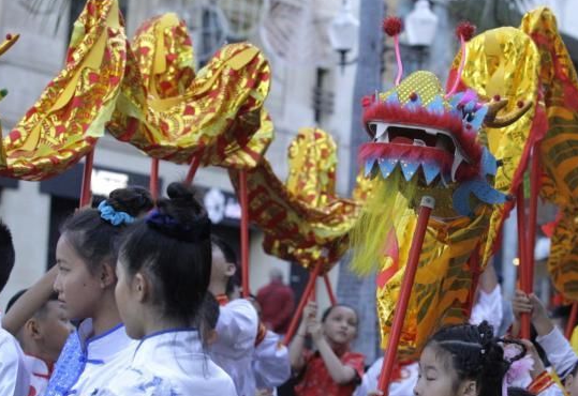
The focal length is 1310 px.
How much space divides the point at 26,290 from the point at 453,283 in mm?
1549

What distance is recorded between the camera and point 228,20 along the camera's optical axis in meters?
17.4

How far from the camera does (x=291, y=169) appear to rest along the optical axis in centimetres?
731

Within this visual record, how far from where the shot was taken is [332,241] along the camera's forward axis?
22.8 feet

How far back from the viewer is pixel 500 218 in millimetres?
4963

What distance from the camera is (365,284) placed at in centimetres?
1130

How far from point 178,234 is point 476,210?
1401 mm

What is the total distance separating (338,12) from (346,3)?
1.98 m

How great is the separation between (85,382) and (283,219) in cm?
350

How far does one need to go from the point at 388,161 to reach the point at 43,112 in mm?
1523

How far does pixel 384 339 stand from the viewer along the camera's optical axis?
4587mm

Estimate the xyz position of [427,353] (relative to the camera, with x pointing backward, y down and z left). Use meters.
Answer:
(-3.89, 0.47, -0.41)

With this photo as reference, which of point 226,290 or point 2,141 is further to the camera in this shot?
point 226,290

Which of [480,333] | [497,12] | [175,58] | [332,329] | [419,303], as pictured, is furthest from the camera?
[497,12]

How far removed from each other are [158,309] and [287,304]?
8.82m

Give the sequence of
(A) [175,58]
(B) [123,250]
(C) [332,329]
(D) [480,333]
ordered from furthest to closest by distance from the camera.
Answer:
(C) [332,329] → (A) [175,58] → (D) [480,333] → (B) [123,250]

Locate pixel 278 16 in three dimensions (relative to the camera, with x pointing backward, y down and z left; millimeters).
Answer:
(-18378, -2542, 150)

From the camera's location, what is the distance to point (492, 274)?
6.29 m

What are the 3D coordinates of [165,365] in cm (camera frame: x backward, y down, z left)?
(-304, 39, 29)

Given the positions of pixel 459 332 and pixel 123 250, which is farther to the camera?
pixel 459 332

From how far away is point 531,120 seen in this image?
491 cm

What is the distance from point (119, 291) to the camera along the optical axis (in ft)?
10.3

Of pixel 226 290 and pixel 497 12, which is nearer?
pixel 226 290
